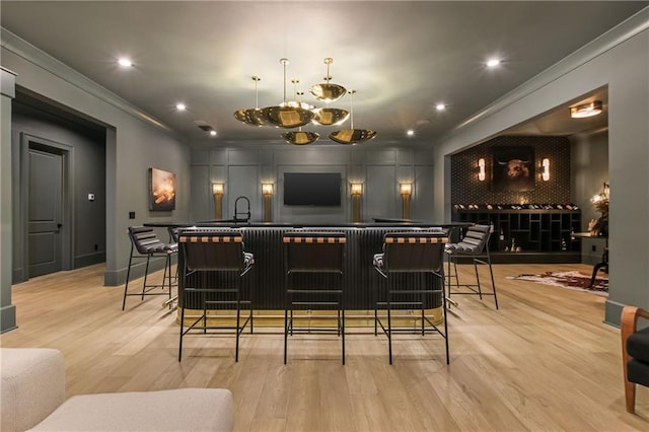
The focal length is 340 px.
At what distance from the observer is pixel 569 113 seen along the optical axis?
5.88 metres

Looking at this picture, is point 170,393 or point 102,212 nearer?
point 170,393

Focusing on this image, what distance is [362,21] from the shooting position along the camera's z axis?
304 cm

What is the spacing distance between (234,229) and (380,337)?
169cm

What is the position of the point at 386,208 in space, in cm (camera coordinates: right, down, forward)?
(158, -19, 853)

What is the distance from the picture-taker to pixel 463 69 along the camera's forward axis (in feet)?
13.5

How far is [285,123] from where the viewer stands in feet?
11.6

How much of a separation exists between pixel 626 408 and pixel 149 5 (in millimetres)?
4399

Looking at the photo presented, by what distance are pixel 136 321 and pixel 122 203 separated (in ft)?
8.49

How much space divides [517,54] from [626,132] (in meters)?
1.34

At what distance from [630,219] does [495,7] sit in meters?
2.32

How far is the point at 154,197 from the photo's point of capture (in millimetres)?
6301

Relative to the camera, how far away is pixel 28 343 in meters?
2.89

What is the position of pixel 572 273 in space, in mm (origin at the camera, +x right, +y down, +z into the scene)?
(4635, 1071, 6281)

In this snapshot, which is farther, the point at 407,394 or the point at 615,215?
the point at 615,215

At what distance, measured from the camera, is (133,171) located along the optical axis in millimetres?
5664

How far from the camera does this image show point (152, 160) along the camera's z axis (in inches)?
252

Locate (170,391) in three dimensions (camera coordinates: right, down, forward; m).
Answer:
(-0.54, 0.62, 1.18)

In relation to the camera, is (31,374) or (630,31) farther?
(630,31)

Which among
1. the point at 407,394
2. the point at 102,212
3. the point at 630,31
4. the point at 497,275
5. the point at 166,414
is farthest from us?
the point at 102,212

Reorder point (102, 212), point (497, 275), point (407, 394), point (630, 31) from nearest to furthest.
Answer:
point (407, 394), point (630, 31), point (497, 275), point (102, 212)

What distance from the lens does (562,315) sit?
3709 millimetres

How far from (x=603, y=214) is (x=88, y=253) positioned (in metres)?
9.47
